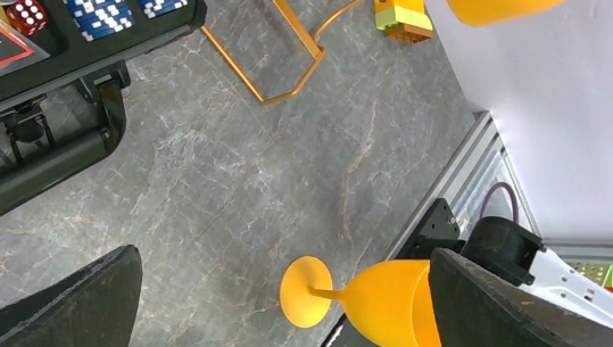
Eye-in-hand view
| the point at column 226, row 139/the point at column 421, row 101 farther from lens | The point at column 421, row 101. |
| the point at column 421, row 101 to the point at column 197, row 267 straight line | 16 in. |
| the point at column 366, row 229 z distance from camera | 23 in. |
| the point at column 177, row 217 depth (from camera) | 17 in. |
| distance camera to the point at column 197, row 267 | 17 in. |
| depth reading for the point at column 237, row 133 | 19 in. |
